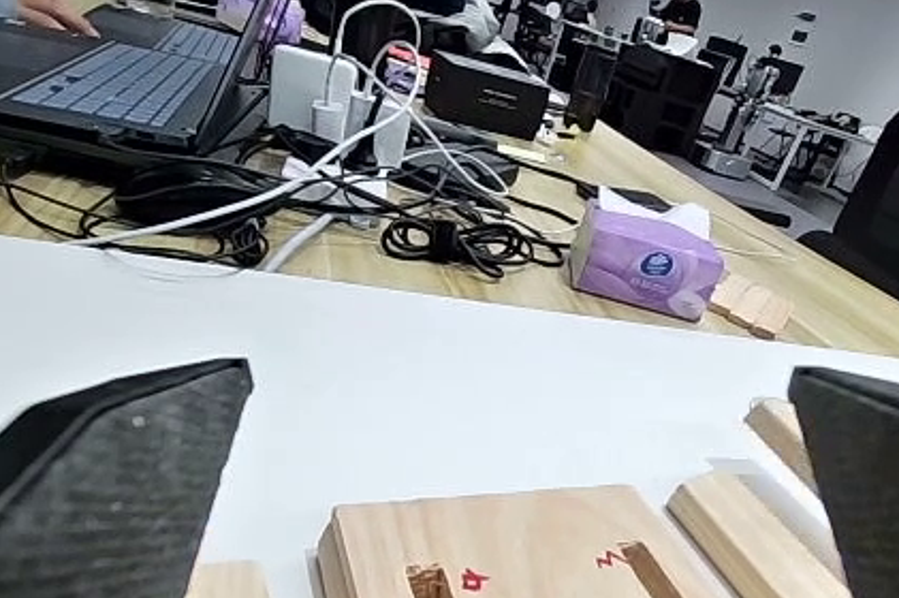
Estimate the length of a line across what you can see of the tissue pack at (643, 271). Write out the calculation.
Real size ≈ 8.7 cm
Edge pixels: (635, 303), (659, 217)
Size in the image = √((659 - 635)² + (303 - 217)²) = 89 px
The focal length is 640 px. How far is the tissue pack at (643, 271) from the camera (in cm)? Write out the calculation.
Depth = focal length × real size / size in the image = 640 × 8.7 / 89 = 62.6 cm
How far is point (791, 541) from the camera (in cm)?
31.3
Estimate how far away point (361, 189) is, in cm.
59.6
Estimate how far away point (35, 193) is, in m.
0.447
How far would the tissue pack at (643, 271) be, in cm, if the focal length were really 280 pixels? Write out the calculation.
Depth = focal length × real size / size in the image = 280 × 8.7 / 89 = 27.4 cm
